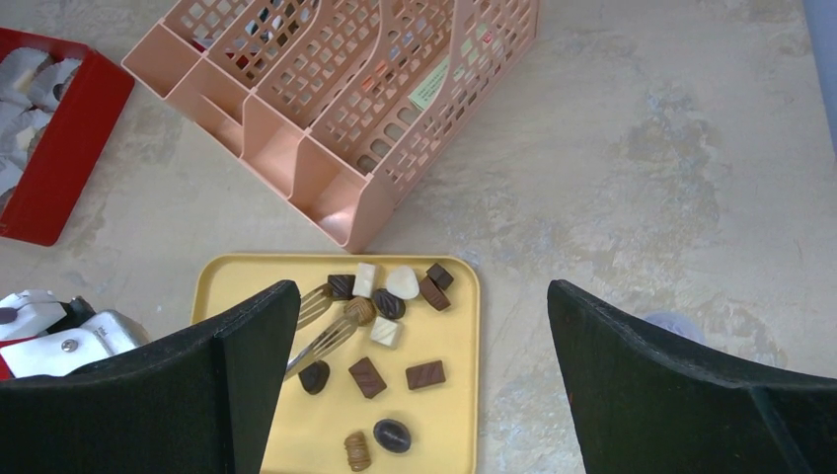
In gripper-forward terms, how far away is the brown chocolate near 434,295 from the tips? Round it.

13 centimeters

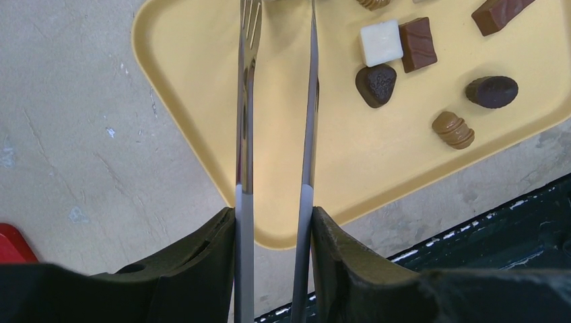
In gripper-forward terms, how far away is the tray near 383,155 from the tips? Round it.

9 centimeters

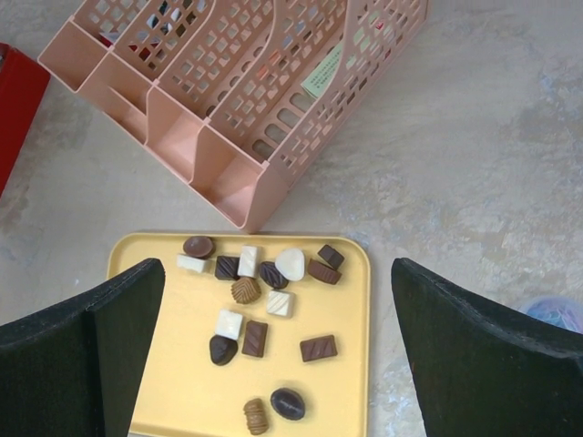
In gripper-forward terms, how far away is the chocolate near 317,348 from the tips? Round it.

7 centimeters

